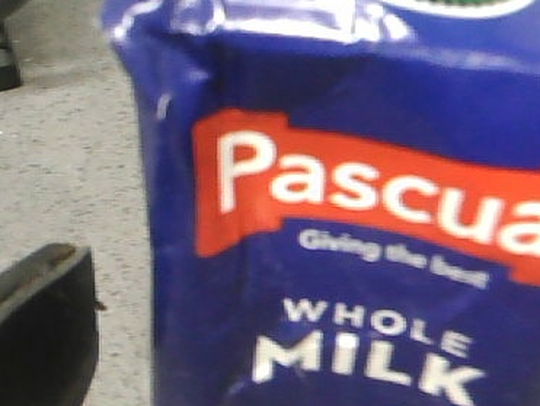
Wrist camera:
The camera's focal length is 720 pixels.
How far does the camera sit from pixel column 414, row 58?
About 6.3cm.
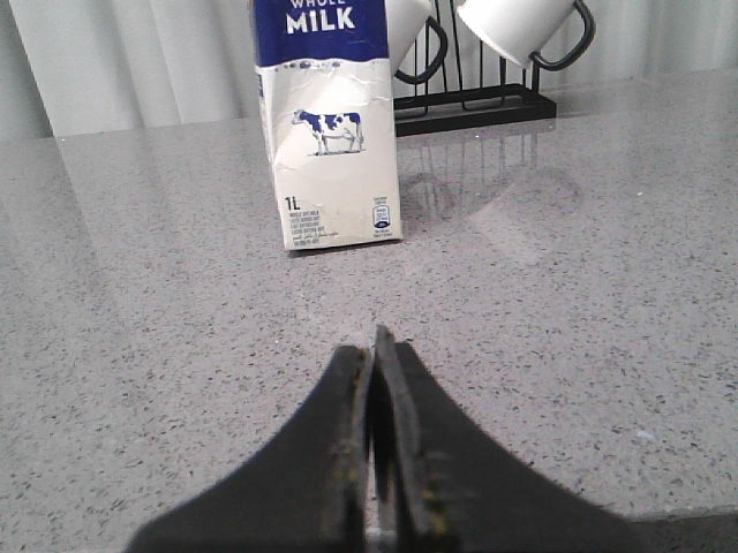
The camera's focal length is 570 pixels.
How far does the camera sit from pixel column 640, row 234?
About 33.4cm.
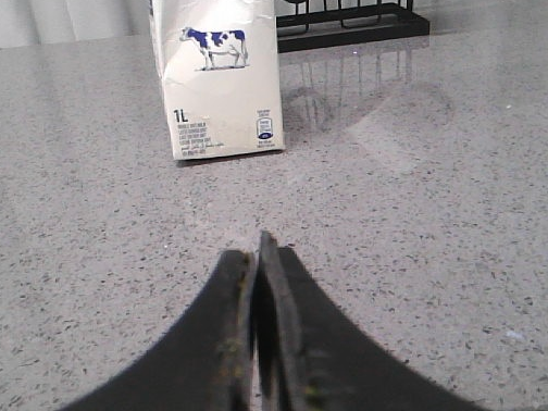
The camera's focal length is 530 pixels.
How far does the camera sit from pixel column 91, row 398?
About 6.3cm.
